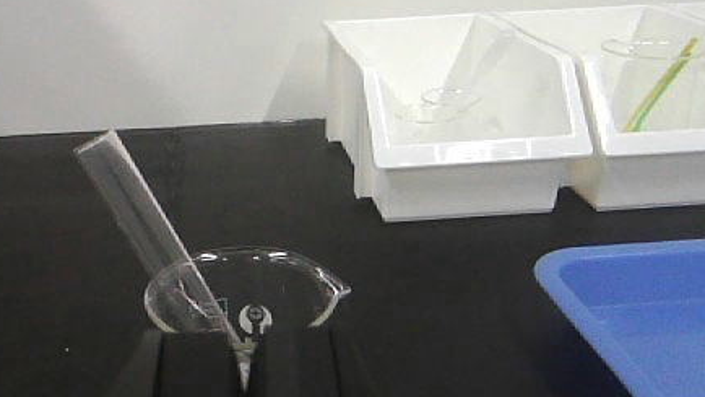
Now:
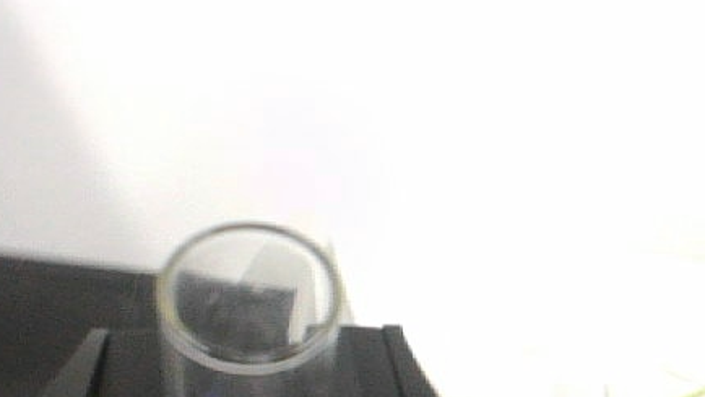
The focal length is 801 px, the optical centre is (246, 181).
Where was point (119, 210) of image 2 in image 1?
[147, 72]
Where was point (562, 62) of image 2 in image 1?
out of view
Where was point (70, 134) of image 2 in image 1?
[91, 8]
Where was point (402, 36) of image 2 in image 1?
out of view
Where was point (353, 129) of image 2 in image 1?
out of view
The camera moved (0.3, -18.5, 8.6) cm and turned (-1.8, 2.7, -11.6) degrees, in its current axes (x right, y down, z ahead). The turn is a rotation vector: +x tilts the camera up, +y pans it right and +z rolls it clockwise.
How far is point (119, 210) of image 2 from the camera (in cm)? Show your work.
In image 1: (147, 72)
Lens distortion: small
Without the rotation = (147, 72) rotated by (1.8, -2.7, 11.6) degrees = (135, 24)
Disparity in y = 24 − 210 = -186 px
Pixels from centre = 24 − 181 = -157 px
Depth = (focal length × move down − pixels from centre × move ahead) / disparity = (801 × (-18.5) − (-157) × 8.6) / (-186) = (-14818.5 − (-1350.2)) / (-186) = -13468.3 / (-186) = 72.4 cm
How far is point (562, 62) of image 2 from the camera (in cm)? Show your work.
In image 1: out of view, so can't triangulate
Depth by eye ≈ 67.8 cm
